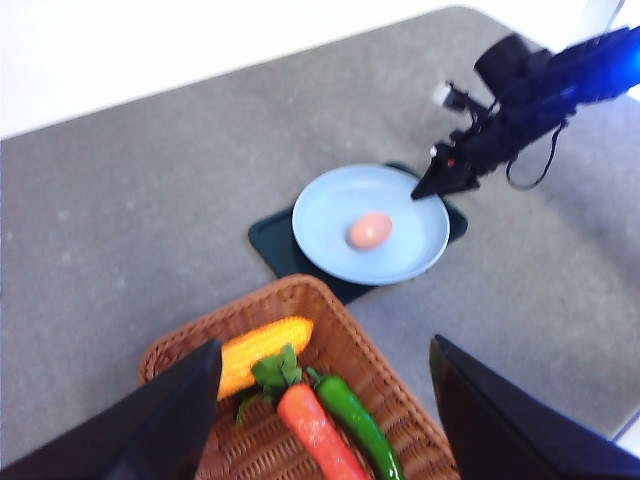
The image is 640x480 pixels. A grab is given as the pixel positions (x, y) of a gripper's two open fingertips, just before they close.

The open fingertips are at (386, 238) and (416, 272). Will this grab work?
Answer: No

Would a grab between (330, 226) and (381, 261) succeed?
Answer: No

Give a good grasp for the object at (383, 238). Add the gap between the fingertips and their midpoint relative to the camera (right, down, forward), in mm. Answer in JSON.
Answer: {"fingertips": [[342, 219], [396, 249]], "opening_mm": 87, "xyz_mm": [48, -7, 616]}

